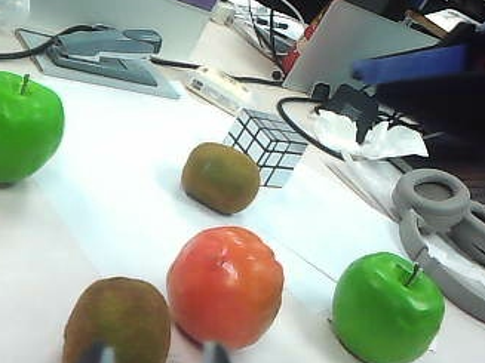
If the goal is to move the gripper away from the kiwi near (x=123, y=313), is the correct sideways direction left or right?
right
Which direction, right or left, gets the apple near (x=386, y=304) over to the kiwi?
left
